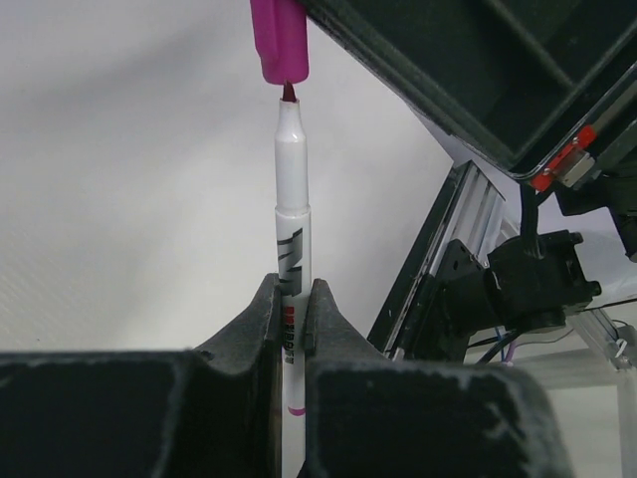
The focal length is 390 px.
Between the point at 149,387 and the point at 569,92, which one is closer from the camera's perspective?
the point at 149,387

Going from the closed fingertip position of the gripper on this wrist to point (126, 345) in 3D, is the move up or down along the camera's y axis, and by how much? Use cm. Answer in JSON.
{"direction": "down", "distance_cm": 4.9}

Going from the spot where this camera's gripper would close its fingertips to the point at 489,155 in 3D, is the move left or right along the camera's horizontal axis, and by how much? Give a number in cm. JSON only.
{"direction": "right", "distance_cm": 4.4}

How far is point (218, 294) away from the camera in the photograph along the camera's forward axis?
30.3 centimetres

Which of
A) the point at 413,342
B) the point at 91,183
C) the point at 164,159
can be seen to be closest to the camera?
the point at 91,183

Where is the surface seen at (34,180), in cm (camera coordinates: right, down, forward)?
(-18.8, -4.0, 25.6)

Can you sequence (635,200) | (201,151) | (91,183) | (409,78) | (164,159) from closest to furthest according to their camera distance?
1. (409,78)
2. (635,200)
3. (91,183)
4. (164,159)
5. (201,151)

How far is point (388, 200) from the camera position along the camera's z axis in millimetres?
476

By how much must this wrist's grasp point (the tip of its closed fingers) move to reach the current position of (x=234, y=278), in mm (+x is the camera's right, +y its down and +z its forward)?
(-68, 11, 167)

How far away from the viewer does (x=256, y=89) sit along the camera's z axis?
411 mm

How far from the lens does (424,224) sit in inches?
19.85

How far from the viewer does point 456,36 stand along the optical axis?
0.293ft

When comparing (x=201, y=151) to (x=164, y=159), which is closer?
(x=164, y=159)

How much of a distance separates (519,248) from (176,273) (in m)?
0.300

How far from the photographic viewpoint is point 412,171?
1.745 feet

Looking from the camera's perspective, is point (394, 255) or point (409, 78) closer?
point (409, 78)

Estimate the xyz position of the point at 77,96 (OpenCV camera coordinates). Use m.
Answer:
(-0.184, -0.111, 0.295)

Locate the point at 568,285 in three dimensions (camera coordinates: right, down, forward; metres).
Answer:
(0.215, 0.037, 0.330)

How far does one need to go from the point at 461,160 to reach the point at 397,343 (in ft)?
1.238

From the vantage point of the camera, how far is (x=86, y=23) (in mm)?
323

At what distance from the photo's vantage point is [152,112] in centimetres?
32.9

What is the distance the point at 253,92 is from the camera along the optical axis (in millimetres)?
408

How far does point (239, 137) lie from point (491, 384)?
14.54 inches

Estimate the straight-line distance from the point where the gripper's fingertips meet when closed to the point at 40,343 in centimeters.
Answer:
18.6

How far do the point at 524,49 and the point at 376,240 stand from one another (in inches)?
13.62

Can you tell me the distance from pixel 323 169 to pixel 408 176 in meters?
0.150

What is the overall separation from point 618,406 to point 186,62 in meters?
0.872
